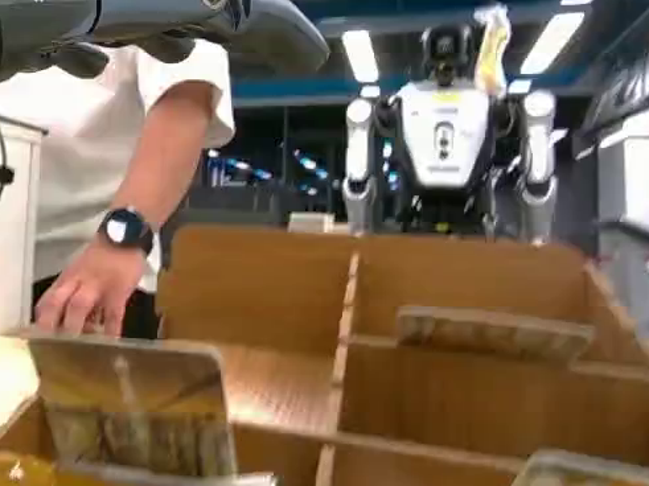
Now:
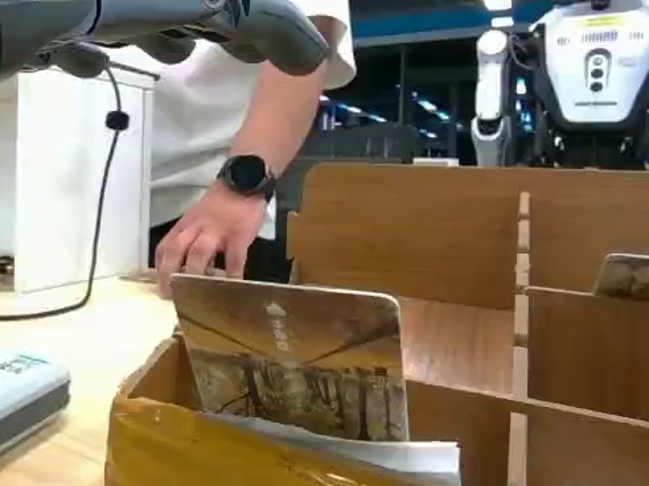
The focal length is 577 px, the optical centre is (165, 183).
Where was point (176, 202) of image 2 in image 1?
[62, 255]
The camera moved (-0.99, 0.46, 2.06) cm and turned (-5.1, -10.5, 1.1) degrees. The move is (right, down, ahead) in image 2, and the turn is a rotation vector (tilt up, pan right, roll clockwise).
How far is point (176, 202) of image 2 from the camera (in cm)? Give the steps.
In image 1: (62, 255)
Lens distortion: small
With the camera's turn undone = (62, 255) rotated by (5.1, 10.5, -1.1) degrees = (170, 203)
Disparity in x = 170 - 176 = -6 px, too small to triangulate
Depth by eye: about 81.7 cm
